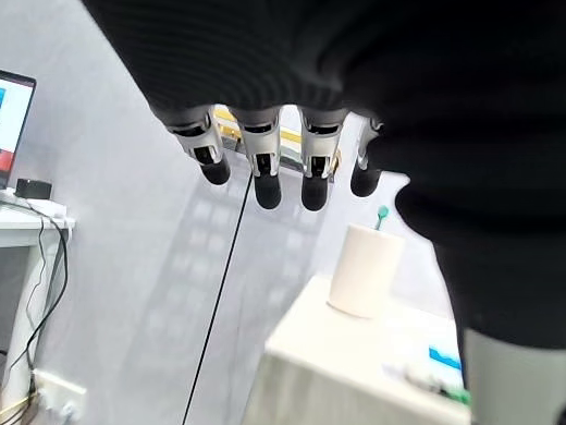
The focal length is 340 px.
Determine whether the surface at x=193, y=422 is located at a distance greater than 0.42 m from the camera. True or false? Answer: True
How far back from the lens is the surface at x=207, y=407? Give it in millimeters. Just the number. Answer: 761
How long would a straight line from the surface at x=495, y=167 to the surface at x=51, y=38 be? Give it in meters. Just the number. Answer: 1.119
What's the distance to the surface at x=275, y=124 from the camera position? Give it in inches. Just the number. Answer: 5.9
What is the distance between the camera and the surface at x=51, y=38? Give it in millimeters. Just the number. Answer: 897
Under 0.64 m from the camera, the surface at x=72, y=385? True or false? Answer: False
